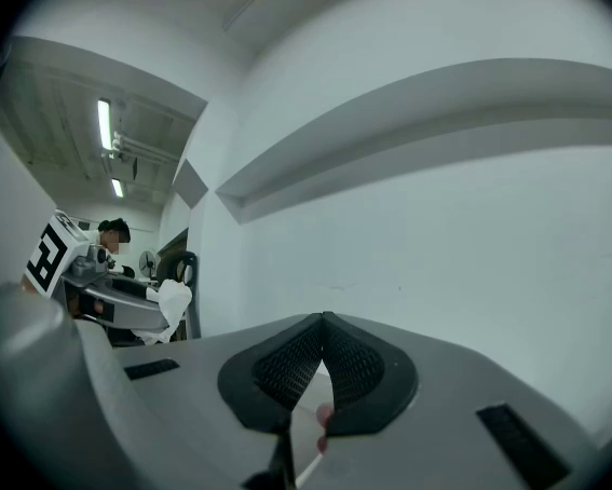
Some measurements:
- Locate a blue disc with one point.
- not in frame
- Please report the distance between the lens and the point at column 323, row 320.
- around 10.2 cm
